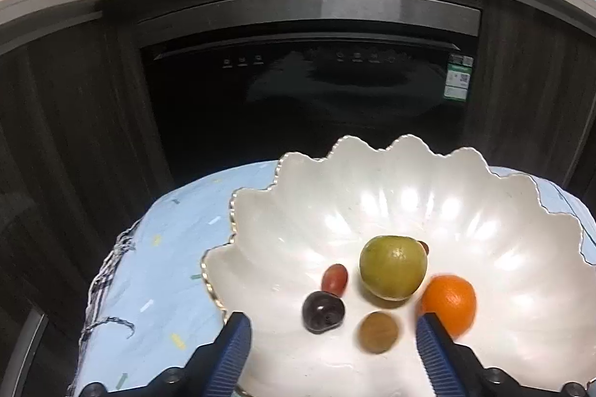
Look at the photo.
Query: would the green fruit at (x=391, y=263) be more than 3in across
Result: No.
